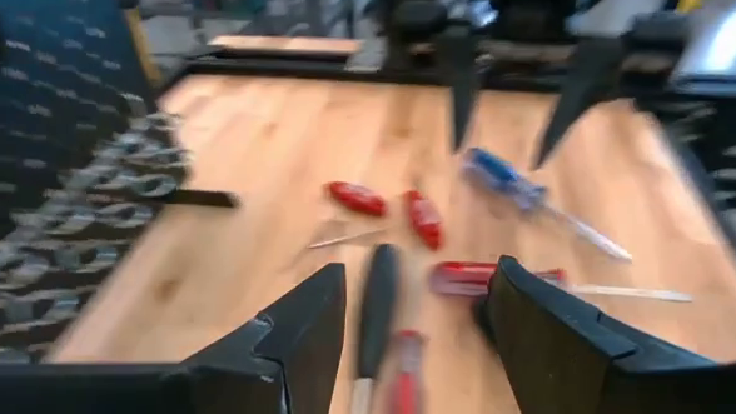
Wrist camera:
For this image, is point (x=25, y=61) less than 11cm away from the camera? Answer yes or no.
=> No.
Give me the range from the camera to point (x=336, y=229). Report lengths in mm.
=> Approximately 409mm.
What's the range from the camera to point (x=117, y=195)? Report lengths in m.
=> About 0.33m.
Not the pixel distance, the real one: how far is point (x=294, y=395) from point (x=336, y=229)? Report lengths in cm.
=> The distance is about 34cm.
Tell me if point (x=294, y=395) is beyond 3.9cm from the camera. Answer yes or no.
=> Yes.
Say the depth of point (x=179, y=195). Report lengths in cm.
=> 44cm.
